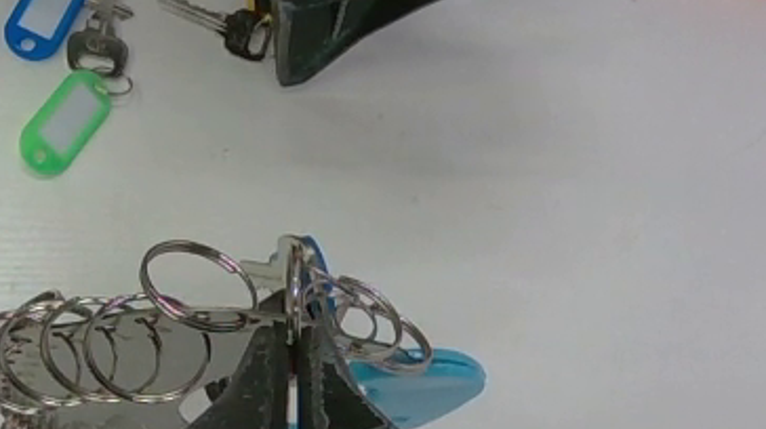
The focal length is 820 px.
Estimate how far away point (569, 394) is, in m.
0.378
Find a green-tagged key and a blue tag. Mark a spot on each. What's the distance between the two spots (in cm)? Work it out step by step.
Green-tagged key: pixel (76, 110), depth ≈ 32.4 cm
Blue tag: pixel (51, 3), depth ≈ 33.7 cm
Difference in the image plane ≈ 4.9 cm
Depth difference = 33.7 − 32.4 = 1.3 cm
Total distance = √(difference in the image plane² + depth difference²) = √(4.9² + 1.3²) = 5.1 cm
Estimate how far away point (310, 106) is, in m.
0.374
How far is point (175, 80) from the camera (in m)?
0.353
